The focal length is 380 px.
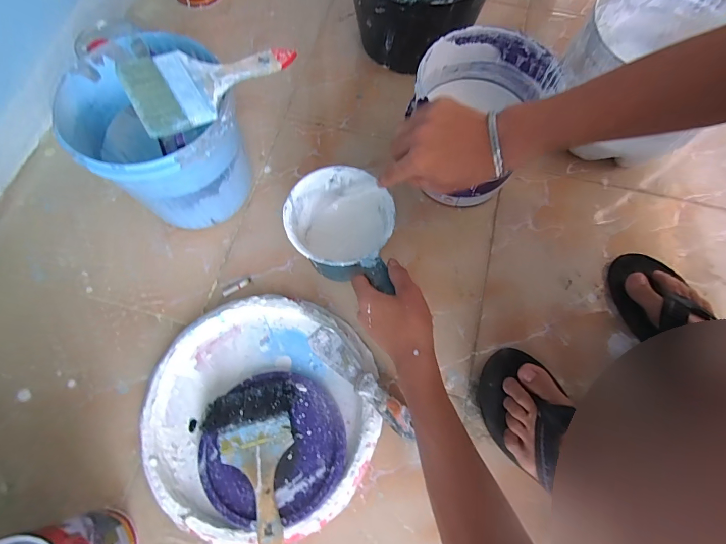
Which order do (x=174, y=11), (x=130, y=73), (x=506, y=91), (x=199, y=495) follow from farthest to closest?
(x=174, y=11)
(x=506, y=91)
(x=199, y=495)
(x=130, y=73)

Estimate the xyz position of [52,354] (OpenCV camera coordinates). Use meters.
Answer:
(-0.449, 0.119, 0.550)

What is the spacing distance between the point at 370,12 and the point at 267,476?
721mm

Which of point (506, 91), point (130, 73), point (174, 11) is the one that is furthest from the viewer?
point (174, 11)

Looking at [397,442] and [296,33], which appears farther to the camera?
[296,33]

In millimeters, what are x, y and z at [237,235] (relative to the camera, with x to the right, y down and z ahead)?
(-207, -60, 623)

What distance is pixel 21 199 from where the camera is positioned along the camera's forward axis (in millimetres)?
628

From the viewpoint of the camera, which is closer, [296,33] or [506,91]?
[506,91]

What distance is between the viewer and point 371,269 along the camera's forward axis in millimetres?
467

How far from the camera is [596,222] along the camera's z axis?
62.8 cm

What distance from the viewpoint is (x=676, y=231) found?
626mm

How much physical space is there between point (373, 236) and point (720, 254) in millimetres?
565

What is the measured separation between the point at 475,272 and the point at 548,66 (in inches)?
11.83

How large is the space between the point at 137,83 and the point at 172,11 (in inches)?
20.10

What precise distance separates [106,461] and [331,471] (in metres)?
0.31

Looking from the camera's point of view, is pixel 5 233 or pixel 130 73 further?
pixel 5 233

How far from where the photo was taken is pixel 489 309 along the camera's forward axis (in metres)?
0.58

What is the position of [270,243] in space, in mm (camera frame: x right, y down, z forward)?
(-149, -46, 615)

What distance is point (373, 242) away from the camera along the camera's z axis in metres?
0.55

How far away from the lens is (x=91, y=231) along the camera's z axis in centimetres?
61.5

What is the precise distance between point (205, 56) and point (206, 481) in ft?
1.78

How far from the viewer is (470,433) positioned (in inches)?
20.44

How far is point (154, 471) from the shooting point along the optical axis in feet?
1.58
